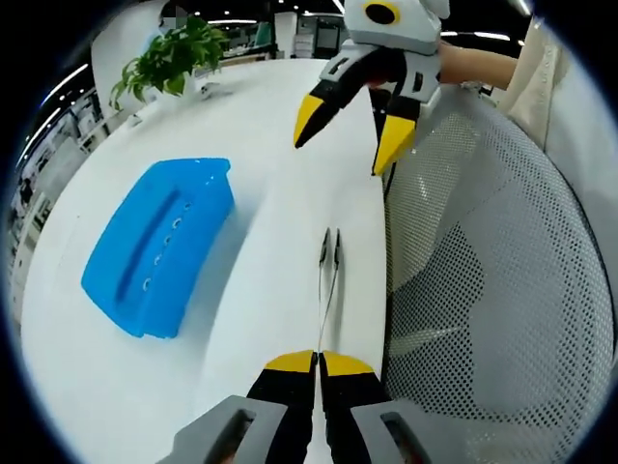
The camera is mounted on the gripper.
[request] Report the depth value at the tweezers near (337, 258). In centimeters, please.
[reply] Approximately 17.9 cm.
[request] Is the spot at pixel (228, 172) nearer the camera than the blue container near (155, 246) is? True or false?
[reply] false
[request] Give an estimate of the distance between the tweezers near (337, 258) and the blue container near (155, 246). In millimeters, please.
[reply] Somewhere around 195 mm.
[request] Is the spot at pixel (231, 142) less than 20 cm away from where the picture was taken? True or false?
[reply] false
